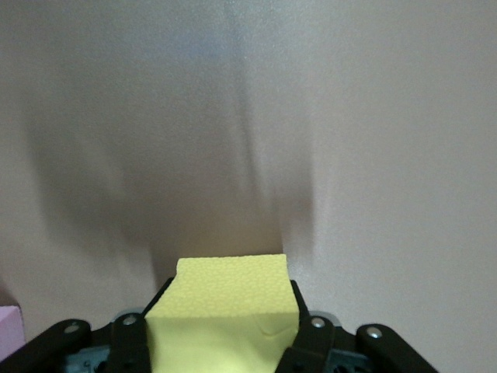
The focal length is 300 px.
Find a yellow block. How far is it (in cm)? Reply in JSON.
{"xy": [225, 318], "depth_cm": 11.4}
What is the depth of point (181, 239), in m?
0.165
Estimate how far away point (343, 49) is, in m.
0.154
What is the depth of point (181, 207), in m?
0.162
